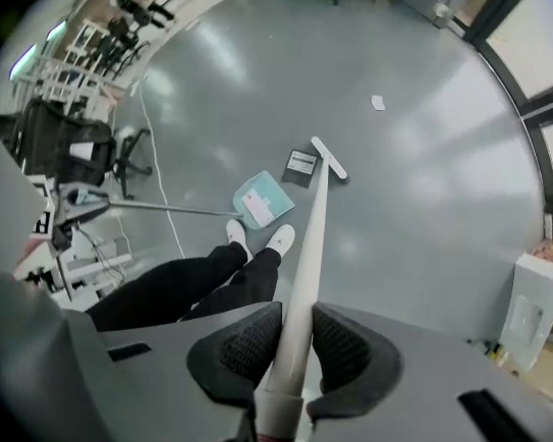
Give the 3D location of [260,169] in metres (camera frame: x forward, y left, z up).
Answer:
(0.833, 0.093, 0.284)

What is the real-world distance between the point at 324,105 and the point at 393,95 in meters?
0.42

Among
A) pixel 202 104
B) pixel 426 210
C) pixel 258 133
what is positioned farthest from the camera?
pixel 202 104

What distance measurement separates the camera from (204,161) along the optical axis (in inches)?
37.11

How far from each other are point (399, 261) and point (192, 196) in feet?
4.30

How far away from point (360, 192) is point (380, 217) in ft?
0.53

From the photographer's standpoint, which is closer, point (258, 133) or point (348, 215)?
point (348, 215)

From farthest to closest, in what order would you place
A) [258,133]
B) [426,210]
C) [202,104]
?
[202,104] → [258,133] → [426,210]

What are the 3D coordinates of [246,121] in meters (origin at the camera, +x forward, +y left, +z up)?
(0.838, 0.187, 0.593)

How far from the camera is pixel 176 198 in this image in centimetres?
103.8

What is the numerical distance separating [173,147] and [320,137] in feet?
3.50

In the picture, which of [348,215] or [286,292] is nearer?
[348,215]

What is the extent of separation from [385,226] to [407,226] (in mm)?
128

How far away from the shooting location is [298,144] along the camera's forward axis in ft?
2.49

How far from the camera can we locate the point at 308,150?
0.75 metres

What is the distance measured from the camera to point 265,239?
0.85 meters

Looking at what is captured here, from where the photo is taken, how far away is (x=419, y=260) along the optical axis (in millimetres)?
607

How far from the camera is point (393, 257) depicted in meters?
0.65

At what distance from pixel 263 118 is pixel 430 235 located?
44.83 inches

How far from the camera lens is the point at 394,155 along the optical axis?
0.62 metres

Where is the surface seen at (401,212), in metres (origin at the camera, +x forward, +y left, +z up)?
(0.628, -0.627, 0.048)

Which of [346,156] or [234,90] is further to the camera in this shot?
[234,90]

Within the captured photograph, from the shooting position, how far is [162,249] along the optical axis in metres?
1.14
